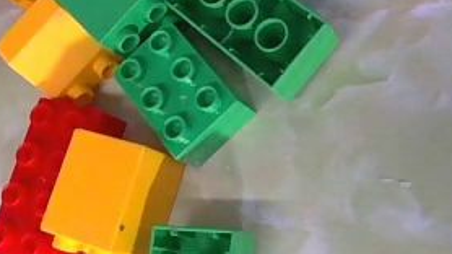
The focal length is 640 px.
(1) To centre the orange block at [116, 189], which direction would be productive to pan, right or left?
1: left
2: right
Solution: 1
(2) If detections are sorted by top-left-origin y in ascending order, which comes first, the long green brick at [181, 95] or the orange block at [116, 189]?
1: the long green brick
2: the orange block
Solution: 1
